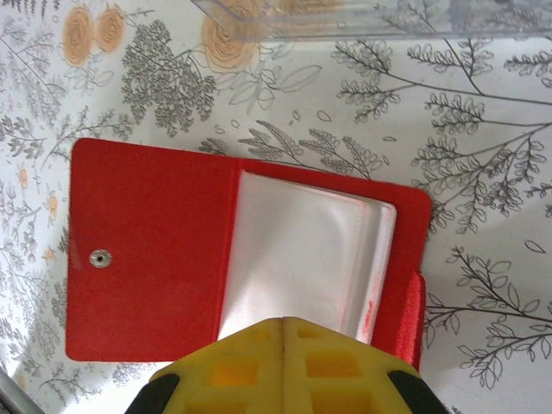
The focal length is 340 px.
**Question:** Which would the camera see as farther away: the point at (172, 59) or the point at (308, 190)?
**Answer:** the point at (172, 59)

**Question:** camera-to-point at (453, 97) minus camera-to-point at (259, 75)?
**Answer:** -4.3 centimeters

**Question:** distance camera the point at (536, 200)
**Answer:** 10.3 centimeters

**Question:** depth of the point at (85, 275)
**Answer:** 15.5 centimeters

